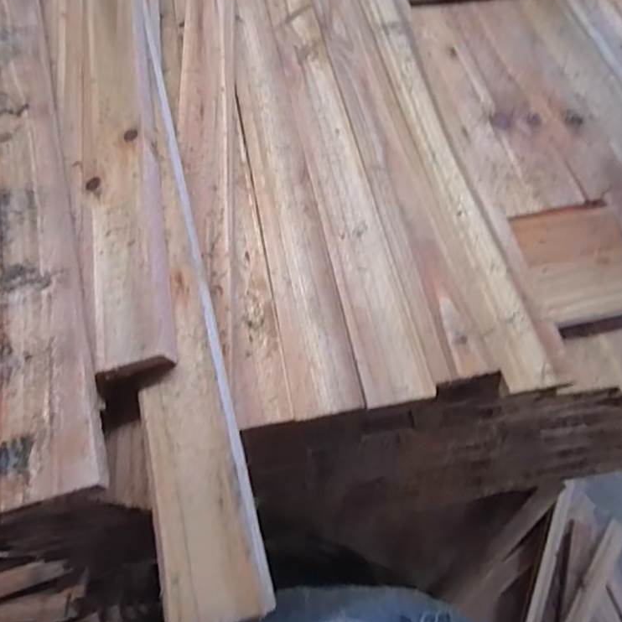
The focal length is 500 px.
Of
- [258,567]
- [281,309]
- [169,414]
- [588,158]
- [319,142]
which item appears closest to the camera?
[258,567]

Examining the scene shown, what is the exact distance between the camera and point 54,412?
211 millimetres

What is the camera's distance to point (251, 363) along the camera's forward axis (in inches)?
12.22

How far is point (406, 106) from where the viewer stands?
394 mm

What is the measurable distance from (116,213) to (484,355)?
0.23m

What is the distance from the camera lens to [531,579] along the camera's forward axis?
130.3 cm

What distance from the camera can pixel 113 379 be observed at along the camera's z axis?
241 mm

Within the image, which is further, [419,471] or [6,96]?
[419,471]

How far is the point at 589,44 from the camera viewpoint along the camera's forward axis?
1.543ft

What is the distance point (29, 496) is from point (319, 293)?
19.5 cm

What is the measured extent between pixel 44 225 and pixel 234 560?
188 mm

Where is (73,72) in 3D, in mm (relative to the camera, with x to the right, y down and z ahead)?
(-168, -168, 328)

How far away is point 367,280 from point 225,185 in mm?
118

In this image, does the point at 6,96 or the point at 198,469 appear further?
the point at 6,96

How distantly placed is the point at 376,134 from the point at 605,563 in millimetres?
1349

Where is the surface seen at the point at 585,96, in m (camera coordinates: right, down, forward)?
(0.241, -0.190, 0.446)

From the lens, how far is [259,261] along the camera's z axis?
337 millimetres

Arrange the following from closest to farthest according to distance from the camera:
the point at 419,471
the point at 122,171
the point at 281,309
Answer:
1. the point at 122,171
2. the point at 281,309
3. the point at 419,471

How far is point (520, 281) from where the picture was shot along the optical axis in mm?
335

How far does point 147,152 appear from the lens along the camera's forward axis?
11.40 inches

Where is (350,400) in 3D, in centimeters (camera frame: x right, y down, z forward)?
(2.2, 5.1, 30.4)

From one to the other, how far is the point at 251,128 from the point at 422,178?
13.7 centimetres

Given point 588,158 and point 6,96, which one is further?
point 588,158
